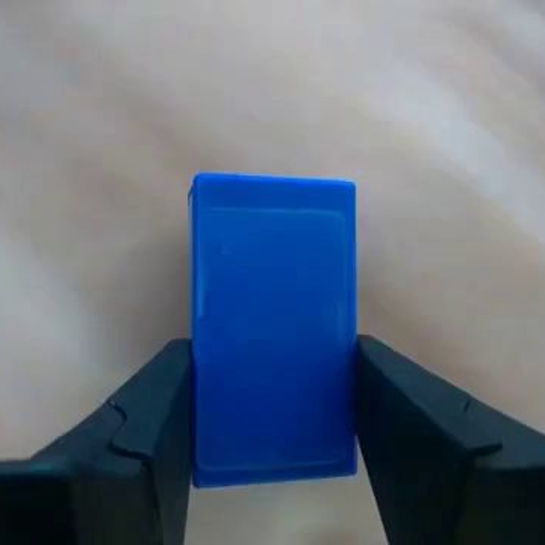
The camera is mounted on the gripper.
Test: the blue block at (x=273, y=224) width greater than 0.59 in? yes
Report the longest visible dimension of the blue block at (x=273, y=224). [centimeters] 6.0 cm
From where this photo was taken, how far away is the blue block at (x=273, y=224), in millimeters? 99 mm
